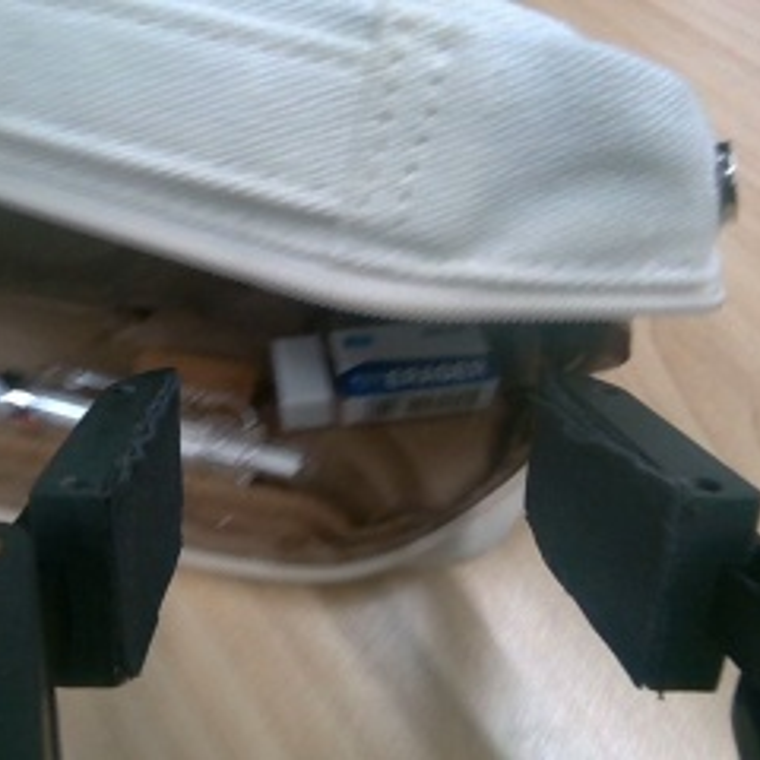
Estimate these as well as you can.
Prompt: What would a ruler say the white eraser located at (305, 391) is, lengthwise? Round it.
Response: 2 cm.

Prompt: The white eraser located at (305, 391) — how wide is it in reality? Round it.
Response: 1 cm.

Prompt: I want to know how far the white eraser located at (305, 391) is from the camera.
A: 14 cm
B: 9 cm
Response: A

